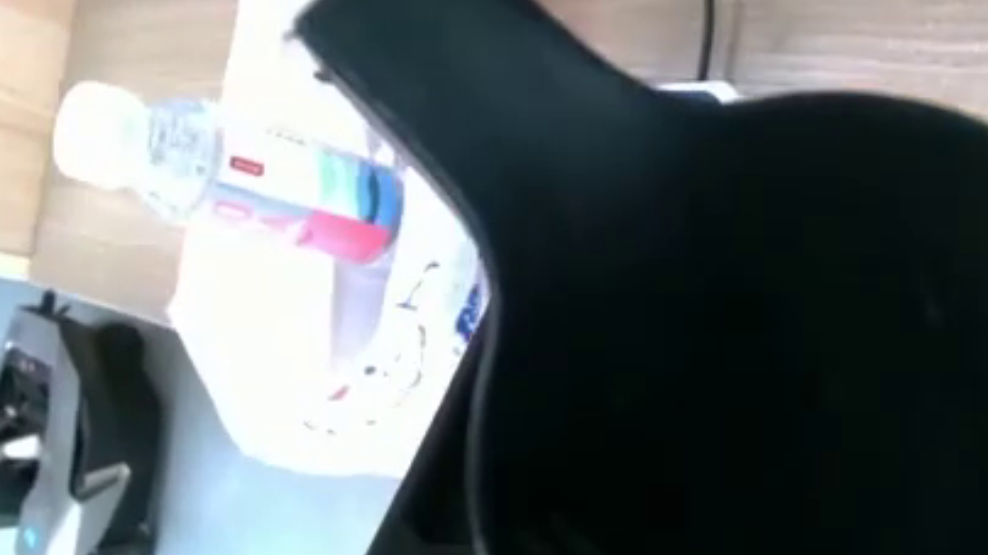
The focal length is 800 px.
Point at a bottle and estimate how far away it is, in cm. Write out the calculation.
Location: (206, 162)
Opposite edges: (217, 216), (239, 120)
Size in the image = sqrt((239 - 217)^2 + (216 - 120)^2) = 98 px
Actual size ≈ 4.3 cm
Distance = focal length * actual size / size in the image = 800 * 4.3 / 98 = 35.1 cm
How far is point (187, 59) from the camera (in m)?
0.678
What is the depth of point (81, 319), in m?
1.827
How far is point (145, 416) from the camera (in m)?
1.743
